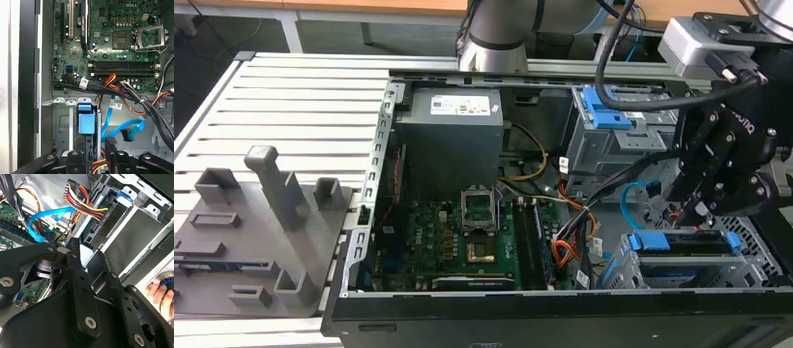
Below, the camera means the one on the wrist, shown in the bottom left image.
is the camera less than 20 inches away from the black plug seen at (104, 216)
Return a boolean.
true

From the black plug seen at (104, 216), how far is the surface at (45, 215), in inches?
around 3.7 inches

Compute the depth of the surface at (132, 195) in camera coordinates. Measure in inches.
around 6.1 inches

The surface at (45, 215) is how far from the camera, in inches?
around 8.1 inches

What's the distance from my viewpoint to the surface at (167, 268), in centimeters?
around 41.7 centimeters

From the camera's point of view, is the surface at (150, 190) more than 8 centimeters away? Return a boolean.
true

